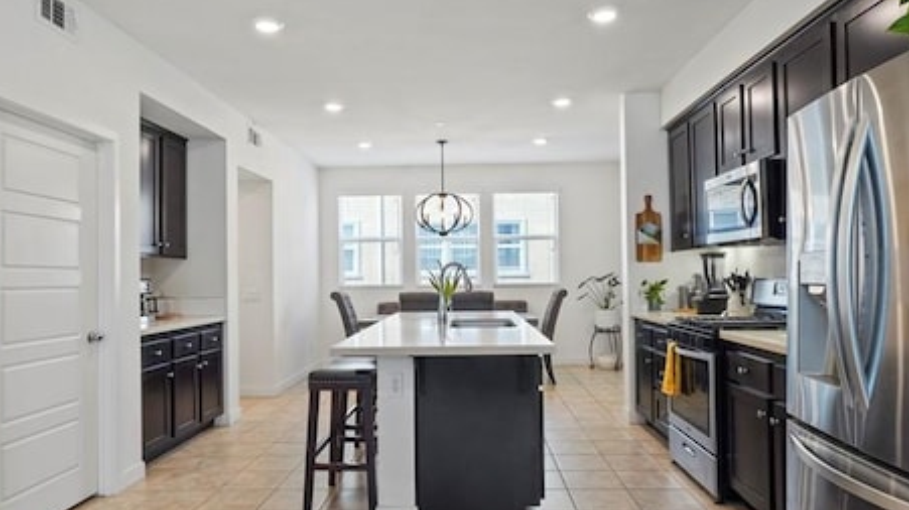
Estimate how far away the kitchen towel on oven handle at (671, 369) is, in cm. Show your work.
Endpoints: (670, 340), (670, 397)
Actual size: about 33.6 cm
Size in pixels = 397 - 340 = 57 px
Focal length: about 640 px
Distance from the camera = focal length * actual size / size in pixels = 640 * 33.6 / 57 = 377.3 cm
